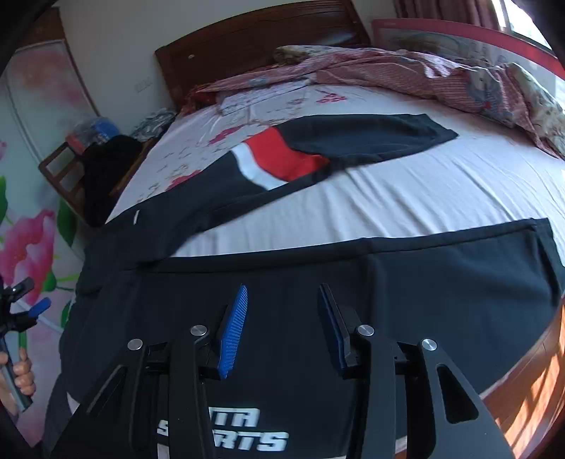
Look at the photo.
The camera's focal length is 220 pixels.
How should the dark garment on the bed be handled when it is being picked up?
It should be grasped firmly by an edge and lifted slowly so that the fabric does not bunch or snag.
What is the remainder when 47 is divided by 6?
The remainder is 5.
In this image, is the spot at pixel (202, 361) over 26 mm away from the camera? Answer yes or no.
Yes.
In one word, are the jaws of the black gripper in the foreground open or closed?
Open
How far back from the lens is the spot at pixel (421, 394)? Tell me briefly.
46 mm.
Check whether the spot at pixel (244, 334) lies at a greater depth than the spot at pixel (306, 159). Answer yes or no.
No.
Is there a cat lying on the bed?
No, there is no cat on the bed.
Which is farther out, the red-and-white-striped leg at pixel (282, 162) or the bed at pixel (405, 197)? Answer in a sentence.
My answer is the red-and-white-striped leg.
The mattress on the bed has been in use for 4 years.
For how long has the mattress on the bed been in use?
The mattress has been in use for 4 years.
